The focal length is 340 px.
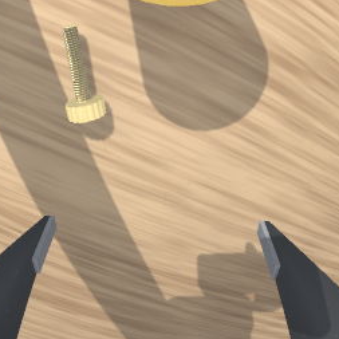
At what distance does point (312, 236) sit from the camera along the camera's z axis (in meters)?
0.28

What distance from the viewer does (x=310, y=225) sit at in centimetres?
27.6

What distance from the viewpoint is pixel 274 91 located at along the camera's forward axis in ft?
0.70

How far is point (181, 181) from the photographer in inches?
9.55

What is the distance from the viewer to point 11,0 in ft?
0.56

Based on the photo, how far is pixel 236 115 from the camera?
0.723 feet

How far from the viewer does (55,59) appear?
19.3cm

